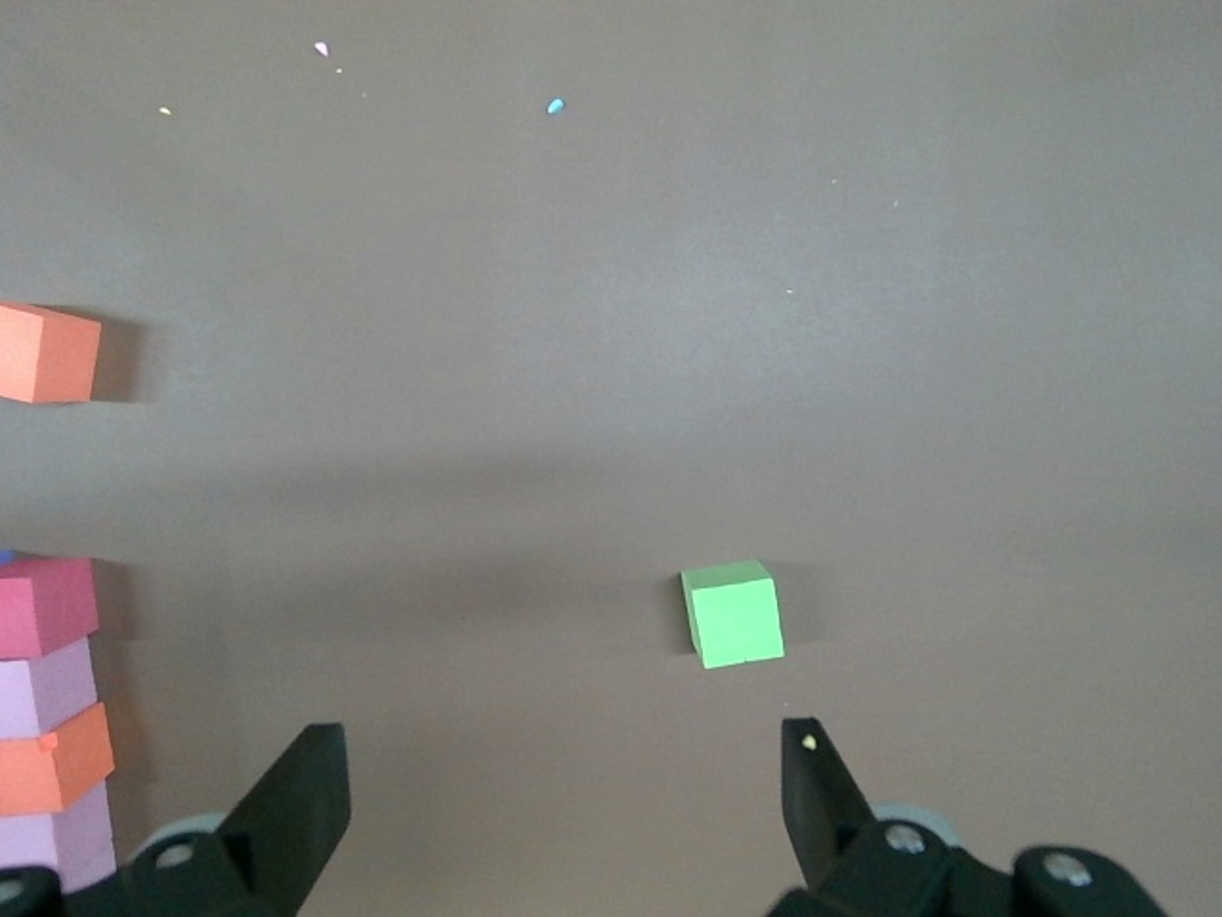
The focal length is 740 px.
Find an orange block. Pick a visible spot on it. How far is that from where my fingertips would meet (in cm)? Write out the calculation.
Where the fingertips would meet: pixel (566, 730), depth ~ 16.4 cm
Orange block: pixel (48, 348), depth ~ 51.3 cm
Forward = object depth - fingertip depth = 51.3 - 16.4 = 34.9 cm
Right of the fingertips ~ -38.7 cm
Down from the fingertips ~ -13.9 cm
Distance = sqrt(forward**2 + right**2 + down**2) = sqrt(34.9**2 + (-38.7)**2 + (-13.9)**2) = 53.9 cm
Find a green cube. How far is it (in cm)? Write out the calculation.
Position in the image: (732, 597)
Edge pixels: (725, 566), (741, 662)
Size in pixels = sqrt((741 - 725)**2 + (662 - 566)**2) = 97 px
True size ~ 7.2 cm
Distance from the camera = focal length * true size / size in pixels = 740 * 7.2 / 97 = 54.9 cm
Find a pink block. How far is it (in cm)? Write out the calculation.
Position in the image: (48, 606)
Edge pixels: (48, 558), (48, 652)
Size in pixels = 652 - 558 = 94 px
True size ~ 7.1 cm
Distance from the camera = focal length * true size / size in pixels = 740 * 7.1 / 94 = 55.9 cm
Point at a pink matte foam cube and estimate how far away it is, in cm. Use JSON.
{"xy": [62, 841], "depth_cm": 55.5}
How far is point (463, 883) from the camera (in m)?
0.614
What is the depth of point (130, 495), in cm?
57.8
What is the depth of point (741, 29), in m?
0.543
